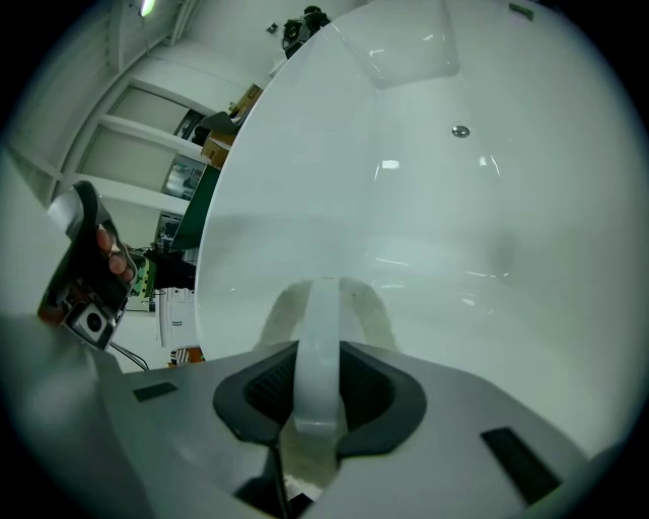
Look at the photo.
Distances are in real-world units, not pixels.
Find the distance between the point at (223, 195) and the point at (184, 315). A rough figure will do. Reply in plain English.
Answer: My estimate is 233 cm.
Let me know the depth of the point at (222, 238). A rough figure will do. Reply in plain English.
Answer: Close to 28 cm.
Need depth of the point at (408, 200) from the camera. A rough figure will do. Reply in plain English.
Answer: Maybe 45 cm.
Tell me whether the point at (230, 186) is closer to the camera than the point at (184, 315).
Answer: yes
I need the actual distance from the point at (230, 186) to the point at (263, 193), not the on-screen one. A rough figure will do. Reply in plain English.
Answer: Just about 8 cm.
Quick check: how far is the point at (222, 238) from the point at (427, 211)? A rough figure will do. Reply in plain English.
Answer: My estimate is 56 cm.
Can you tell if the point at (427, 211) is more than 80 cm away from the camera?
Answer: no
